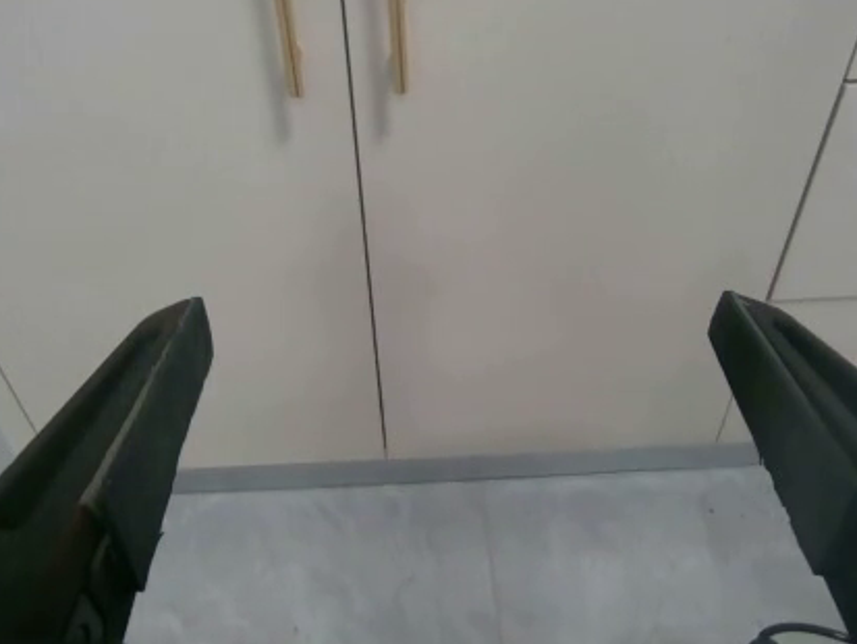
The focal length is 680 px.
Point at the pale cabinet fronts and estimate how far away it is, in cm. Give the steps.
Position in the image: (586, 175)
Edges: (370, 211), (793, 211)
Apparent size = 793 - 370 = 423 px
Real size ≈ 40.1 cm
Depth = focal length × real size / apparent size = 680 × 40.1 / 423 = 64.5 cm
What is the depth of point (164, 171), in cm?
58.1
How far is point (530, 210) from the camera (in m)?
0.62
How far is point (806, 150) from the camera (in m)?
0.60
